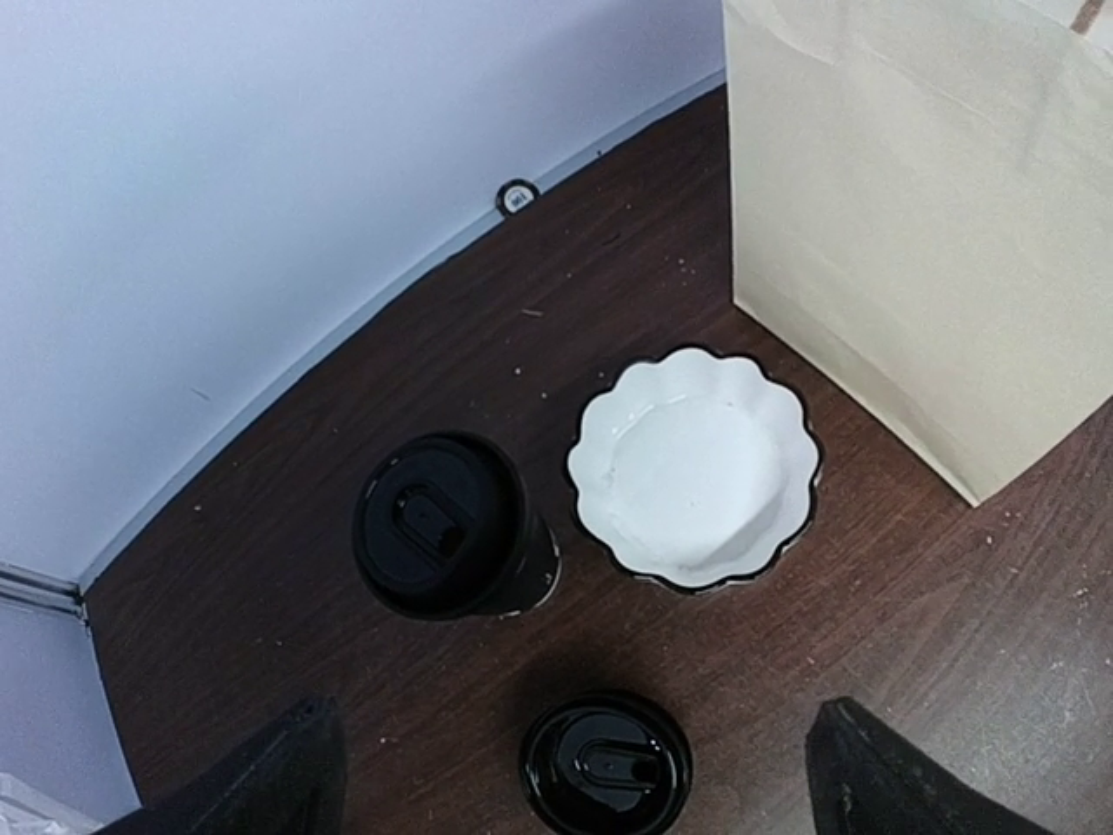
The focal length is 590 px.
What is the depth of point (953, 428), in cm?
26.5
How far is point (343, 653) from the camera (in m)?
0.358
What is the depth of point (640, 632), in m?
0.321
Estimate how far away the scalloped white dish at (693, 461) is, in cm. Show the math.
Real size ≈ 13.2 cm
Edges: (612, 552), (780, 385)
Size in pixels = √((780 - 612)² + (552 - 385)²) = 237 px
Distance = focal length · real size / size in pixels = 590 · 13.2 / 237 = 32.9 cm
